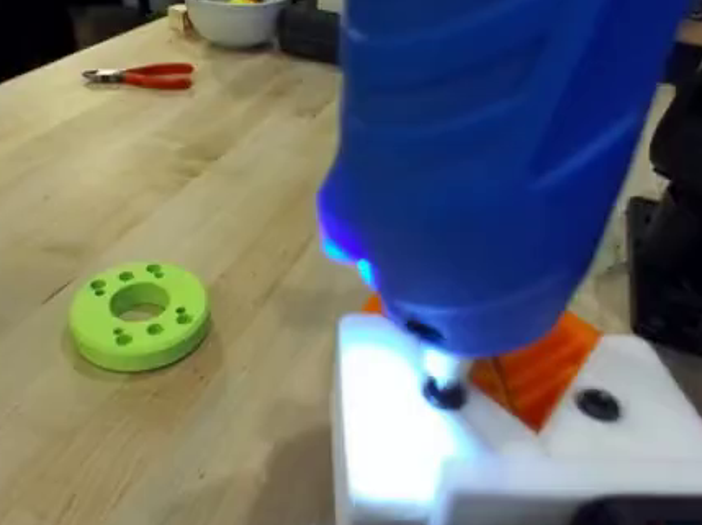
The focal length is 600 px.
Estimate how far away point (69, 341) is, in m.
0.38
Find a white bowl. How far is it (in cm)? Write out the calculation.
Pixel: (234, 25)
Edges: (189, 12), (279, 12)
Apparent size = 279 - 189 = 90 px
Physical size: about 12.4 cm
Distance from the camera = focal length * physical size / apparent size = 600 * 12.4 / 90 = 82.7 cm
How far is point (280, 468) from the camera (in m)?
0.32
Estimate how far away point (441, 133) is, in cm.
10.1
